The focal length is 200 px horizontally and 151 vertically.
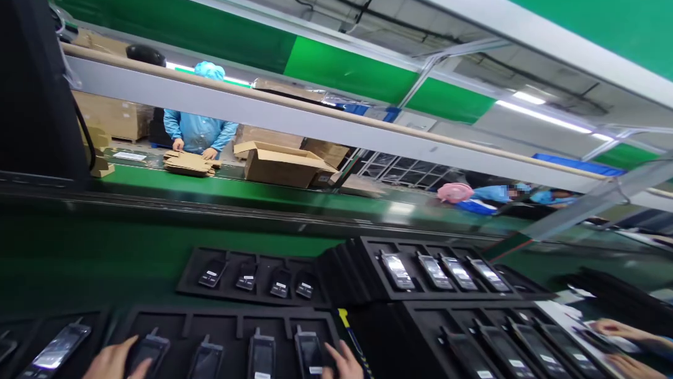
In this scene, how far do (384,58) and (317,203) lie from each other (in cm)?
126.7

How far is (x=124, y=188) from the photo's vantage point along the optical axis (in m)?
0.82

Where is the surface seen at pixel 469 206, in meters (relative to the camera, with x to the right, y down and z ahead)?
(1.441, 0.264, 3.179)

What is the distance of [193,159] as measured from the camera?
1.20 m

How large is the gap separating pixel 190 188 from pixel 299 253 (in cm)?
101.5

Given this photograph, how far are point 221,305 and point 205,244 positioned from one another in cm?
30.4

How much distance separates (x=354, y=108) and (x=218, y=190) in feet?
3.55

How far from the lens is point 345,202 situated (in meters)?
2.04

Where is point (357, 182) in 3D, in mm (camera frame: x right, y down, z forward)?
(156, -72, 1883)

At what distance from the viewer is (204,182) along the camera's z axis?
119.5 cm

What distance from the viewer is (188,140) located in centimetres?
129.5

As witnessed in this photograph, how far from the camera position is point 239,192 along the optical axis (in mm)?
1392

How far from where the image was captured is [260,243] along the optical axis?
0.79 metres

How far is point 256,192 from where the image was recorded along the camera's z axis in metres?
1.46

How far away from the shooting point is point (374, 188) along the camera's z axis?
1969 millimetres

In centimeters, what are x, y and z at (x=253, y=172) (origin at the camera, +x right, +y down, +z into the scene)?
(-55.7, -16.4, 132.3)
